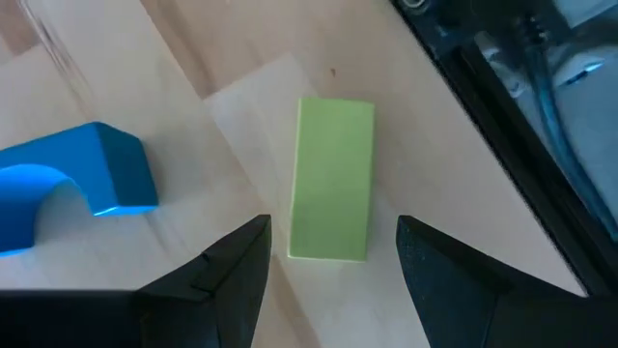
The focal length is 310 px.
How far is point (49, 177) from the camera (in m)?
0.108
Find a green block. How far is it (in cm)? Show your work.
Position in the image: (331, 197)
Edges: (326, 258), (338, 100)
Size in the image = √((338 − 326)² + (258 − 100)²) = 158 px
Real size ≈ 5.8 cm
Distance = focal length × real size / size in the image = 310 × 5.8 / 158 = 11.4 cm
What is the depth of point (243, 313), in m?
0.075
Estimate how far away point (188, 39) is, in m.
0.130
